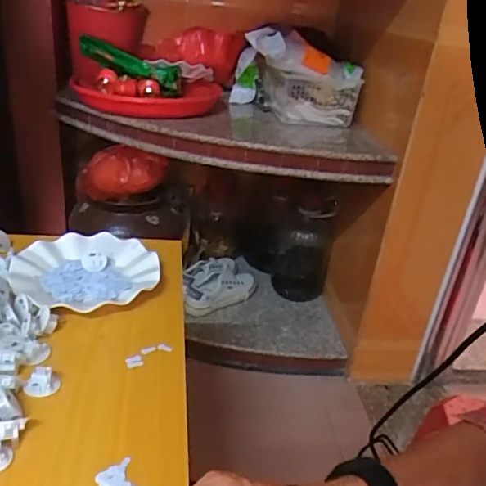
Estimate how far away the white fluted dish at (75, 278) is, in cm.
65.8
